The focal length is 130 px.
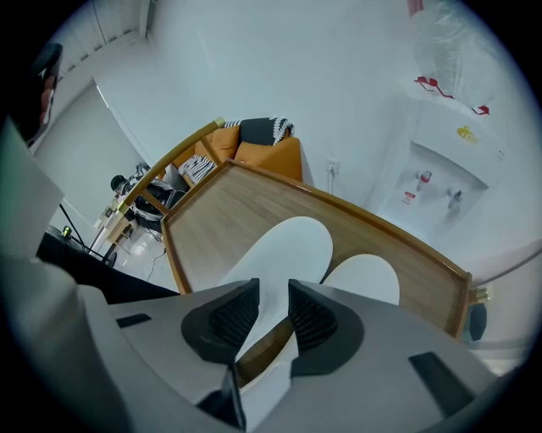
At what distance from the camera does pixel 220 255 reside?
0.709 feet

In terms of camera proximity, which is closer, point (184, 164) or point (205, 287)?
point (205, 287)

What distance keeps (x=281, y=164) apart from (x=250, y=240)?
25.63 inches

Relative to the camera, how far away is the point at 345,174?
68.9 centimetres

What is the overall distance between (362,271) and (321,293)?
10.3 centimetres

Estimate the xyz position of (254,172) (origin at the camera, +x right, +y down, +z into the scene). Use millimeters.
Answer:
(-49, -119, 322)

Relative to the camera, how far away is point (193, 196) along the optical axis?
0.359 metres

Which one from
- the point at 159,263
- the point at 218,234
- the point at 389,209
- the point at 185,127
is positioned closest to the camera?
the point at 218,234

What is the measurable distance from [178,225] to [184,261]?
4.91 inches

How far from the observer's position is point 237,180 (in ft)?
1.086

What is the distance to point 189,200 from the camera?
356 mm

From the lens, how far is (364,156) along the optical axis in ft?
1.735

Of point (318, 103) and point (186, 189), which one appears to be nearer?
point (318, 103)

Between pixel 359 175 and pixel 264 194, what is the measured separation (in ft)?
2.099

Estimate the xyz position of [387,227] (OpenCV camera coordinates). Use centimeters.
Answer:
(16.4, 1.5, 14.8)

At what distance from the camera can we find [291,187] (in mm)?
255

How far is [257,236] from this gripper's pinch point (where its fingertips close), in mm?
115

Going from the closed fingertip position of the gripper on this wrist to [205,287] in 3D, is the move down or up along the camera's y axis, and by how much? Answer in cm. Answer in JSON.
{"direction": "down", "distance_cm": 6.5}

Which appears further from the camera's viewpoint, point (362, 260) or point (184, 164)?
point (184, 164)

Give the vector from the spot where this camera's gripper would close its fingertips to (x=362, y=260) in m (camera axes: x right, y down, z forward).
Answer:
(0.123, 0.004, 0.037)

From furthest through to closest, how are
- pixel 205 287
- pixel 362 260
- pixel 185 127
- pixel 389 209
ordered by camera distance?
pixel 185 127, pixel 389 209, pixel 205 287, pixel 362 260

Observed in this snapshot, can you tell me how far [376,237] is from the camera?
157mm

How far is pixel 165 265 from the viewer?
47.38 inches

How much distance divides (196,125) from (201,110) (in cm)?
52.6

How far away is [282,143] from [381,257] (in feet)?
2.504

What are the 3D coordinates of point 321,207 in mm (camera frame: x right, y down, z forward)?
(82, -17, 211)

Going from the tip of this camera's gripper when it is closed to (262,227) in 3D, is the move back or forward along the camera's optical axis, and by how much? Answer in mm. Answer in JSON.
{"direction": "forward", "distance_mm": 118}
